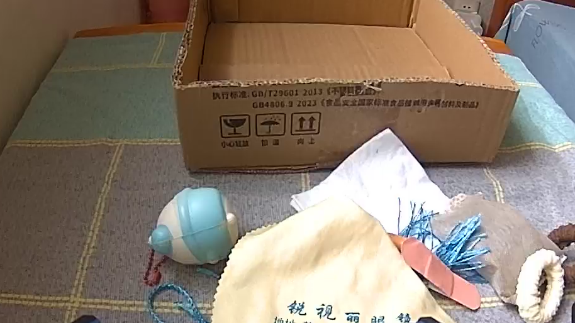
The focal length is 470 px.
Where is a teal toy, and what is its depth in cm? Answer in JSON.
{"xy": [199, 228], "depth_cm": 26.1}
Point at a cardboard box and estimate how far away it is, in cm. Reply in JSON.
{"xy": [279, 89], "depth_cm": 29.5}
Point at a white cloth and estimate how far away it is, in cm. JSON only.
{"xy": [380, 177], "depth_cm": 33.0}
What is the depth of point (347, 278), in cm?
24.6
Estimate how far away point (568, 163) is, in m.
0.360
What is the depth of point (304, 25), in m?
0.500
